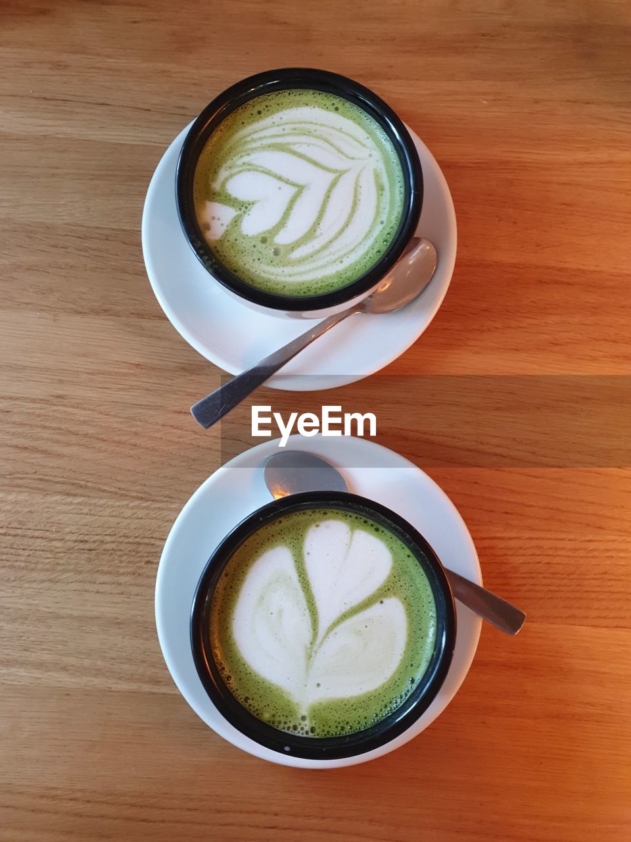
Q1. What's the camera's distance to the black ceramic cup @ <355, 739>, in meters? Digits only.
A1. 0.459

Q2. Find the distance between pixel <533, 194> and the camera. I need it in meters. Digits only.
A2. 0.526

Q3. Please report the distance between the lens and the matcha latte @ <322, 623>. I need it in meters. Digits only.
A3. 0.467

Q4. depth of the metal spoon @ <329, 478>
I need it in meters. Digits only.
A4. 0.485

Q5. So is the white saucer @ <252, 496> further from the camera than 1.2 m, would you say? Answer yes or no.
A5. No

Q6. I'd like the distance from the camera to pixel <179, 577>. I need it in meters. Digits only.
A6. 0.483

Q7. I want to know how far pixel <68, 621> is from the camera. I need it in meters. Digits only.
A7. 0.515

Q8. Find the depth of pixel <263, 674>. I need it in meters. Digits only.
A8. 0.467

